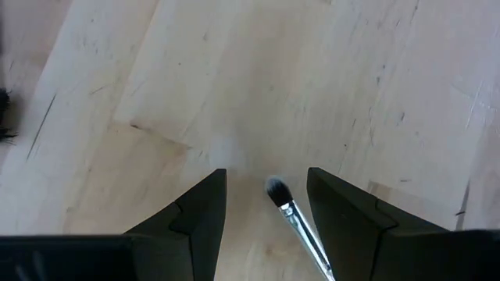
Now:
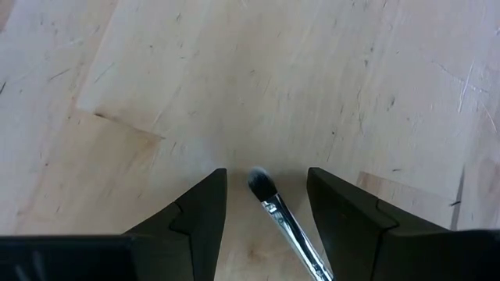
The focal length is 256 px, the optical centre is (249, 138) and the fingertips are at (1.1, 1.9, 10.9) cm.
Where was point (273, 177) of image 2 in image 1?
[288, 185]
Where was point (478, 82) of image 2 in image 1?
[487, 99]
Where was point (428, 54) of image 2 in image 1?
[439, 71]
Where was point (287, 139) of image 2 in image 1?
[302, 149]
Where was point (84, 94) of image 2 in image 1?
[121, 107]
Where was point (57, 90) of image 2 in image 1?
[98, 103]
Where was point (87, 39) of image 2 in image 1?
[123, 57]
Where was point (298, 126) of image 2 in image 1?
[313, 137]
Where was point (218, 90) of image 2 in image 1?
[239, 104]
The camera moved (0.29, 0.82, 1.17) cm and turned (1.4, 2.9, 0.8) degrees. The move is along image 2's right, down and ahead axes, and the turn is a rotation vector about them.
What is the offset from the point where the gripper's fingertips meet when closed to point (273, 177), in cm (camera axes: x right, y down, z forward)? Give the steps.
Match in image 1: (288, 185)
Lens distortion: small
Corrected for the turn = (288, 185) rotated by (-1.4, -2.9, -0.8) degrees = (276, 191)
Disparity in y = 191 - 177 = 14 px
Pixels from centre = 191 - 138 = 53 px
Depth = (focal length · move down - pixels from centre · move ahead) / disparity = (256 · 0.82 - 53 · 1.17) / 14 = (209.92 - 62.01) / 14 = 147.91 / 14 = 10.6 cm
Right of the camera = (x - centre x) · depth / focal length = (273 - 249) · 10.6 / 256 = 1.0 cm
Down from the camera = (y - centre y) · depth / focal length = (177 - 138) · 10.6 / 256 = 1.6 cm
Offset = (right, down, depth) - fingertips = (1.0, 1.6, 10.6) - (1.1, 1.9, 10.9) = (-0.1, -0.3, -0.3) cm
Is that point where the fingertips would close? yes
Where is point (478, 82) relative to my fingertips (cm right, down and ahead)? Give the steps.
Match in image 1: (487, 99)
Lens distortion: small
Corrected for the turn = (487, 99) rotated by (-1.4, -2.9, -0.8) degrees = (463, 104)
Disparity in y = 104 - 82 = 22 px
Pixels from centre = 104 - 138 = -34 px
Depth = (focal length · move down - pixels from centre · move ahead) / disparity = (256 · 0.82 - (-34) · 1.17) / 22 = (209.92 - (-39.78)) / 22 = 249.7 / 22 = 11.3 cm
Right of the camera ≈ 10.3 cm
Down from the camera ≈ -2.5 cm
Offset = (right, down, depth) - fingertips = (10.3, -2.5, 11.3) - (1.1, 1.9, 10.9) = (9.2, -4.4, 0.4) cm
Is that point where the fingertips would close? no
